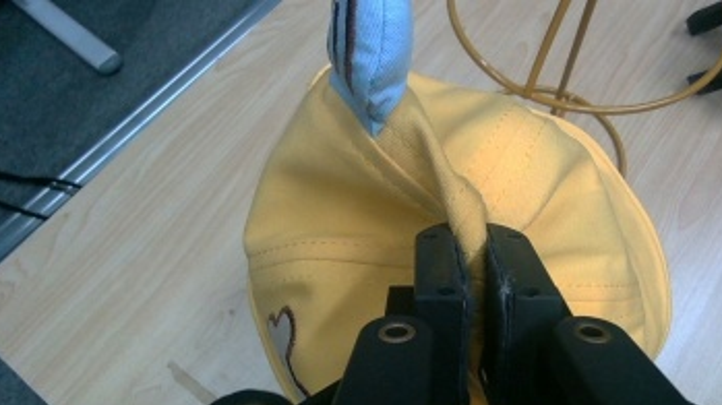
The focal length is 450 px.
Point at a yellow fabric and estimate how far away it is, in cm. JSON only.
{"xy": [472, 160], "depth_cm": 14.1}
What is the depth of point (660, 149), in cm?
42.3
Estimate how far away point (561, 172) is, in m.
0.148
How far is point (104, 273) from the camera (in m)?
0.393
